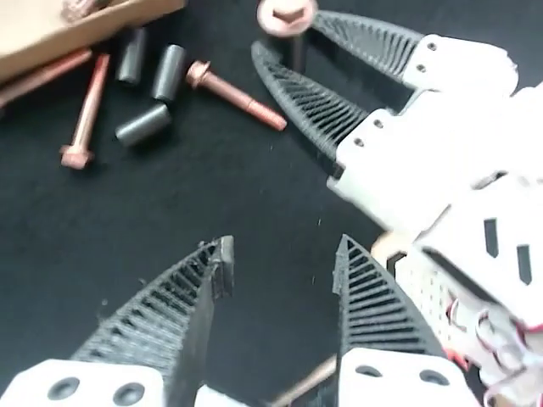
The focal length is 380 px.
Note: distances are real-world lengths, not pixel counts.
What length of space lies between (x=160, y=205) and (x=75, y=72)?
0.354 feet

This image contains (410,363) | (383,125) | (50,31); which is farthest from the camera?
(50,31)

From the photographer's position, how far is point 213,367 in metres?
0.275

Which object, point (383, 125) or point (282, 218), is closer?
point (383, 125)

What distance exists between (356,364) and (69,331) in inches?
9.64

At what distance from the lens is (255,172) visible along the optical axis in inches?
11.20

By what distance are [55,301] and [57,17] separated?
0.626 ft

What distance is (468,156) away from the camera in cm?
14.4

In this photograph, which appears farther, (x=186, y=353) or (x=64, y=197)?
(x=64, y=197)

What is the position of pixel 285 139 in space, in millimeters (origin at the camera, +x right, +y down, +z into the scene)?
(16, -44, 288)

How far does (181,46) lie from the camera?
0.278 meters

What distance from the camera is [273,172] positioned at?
286mm

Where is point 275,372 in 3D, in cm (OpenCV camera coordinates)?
(0.9, 12.7, 28.1)

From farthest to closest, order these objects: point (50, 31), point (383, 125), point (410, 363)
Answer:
point (50, 31)
point (383, 125)
point (410, 363)

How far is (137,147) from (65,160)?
46 mm

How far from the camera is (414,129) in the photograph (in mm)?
154

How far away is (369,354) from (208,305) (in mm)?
51

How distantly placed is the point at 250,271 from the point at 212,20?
0.185 metres

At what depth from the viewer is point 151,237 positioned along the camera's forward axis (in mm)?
273

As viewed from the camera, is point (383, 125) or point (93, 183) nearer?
point (383, 125)

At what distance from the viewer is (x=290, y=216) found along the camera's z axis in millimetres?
288

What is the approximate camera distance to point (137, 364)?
8.1 cm

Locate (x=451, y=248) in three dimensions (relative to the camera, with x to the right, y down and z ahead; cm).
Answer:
(6.6, 1.8, 13.6)
